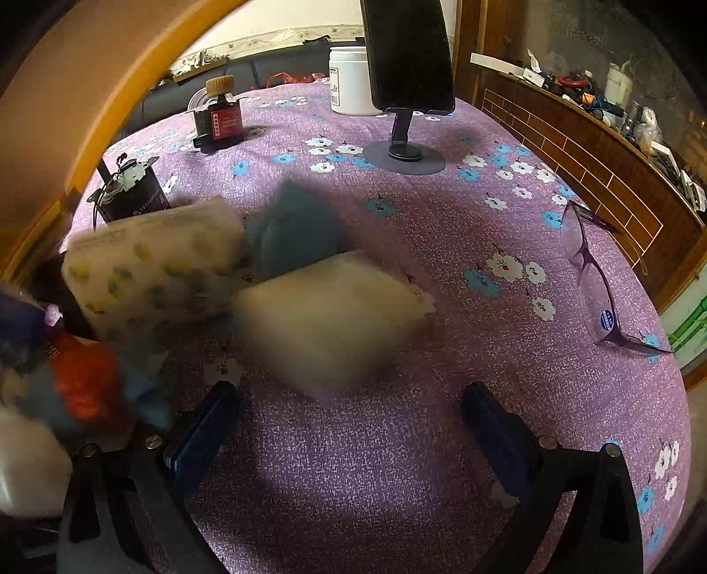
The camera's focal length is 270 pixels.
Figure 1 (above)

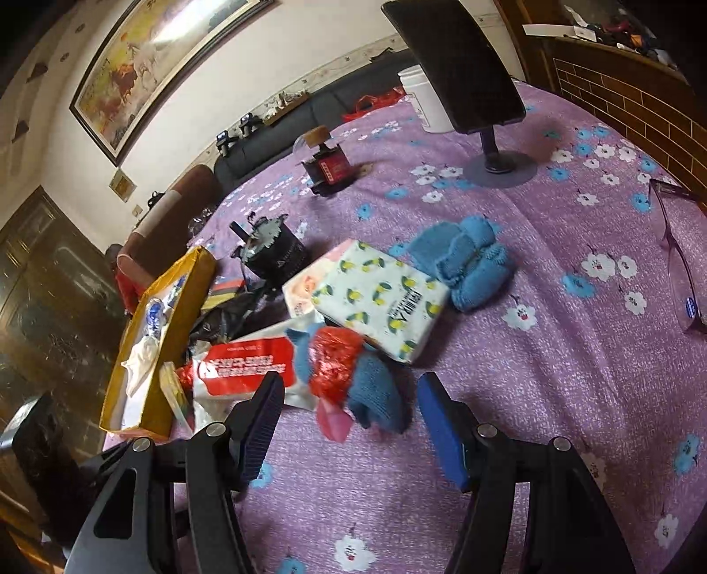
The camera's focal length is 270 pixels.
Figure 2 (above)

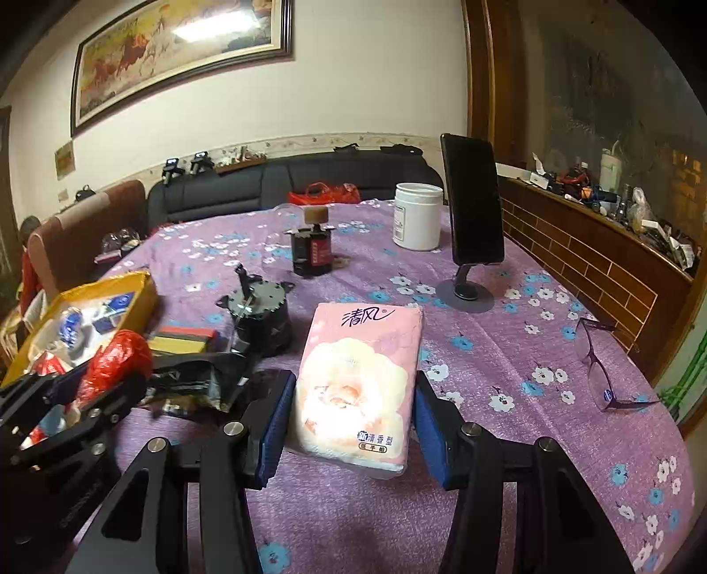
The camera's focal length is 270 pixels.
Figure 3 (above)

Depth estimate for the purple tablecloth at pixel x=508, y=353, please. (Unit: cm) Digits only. 24.3
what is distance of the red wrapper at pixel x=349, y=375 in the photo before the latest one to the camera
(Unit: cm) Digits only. 13.5
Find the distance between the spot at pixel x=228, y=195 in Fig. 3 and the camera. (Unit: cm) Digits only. 131.7
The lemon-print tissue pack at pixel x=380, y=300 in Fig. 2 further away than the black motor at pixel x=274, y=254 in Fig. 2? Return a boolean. false
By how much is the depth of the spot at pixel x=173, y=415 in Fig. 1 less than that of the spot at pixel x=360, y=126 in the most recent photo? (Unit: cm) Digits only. 133.6
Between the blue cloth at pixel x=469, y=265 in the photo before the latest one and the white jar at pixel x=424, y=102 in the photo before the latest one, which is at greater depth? white jar
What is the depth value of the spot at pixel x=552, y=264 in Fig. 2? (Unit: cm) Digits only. 14.1
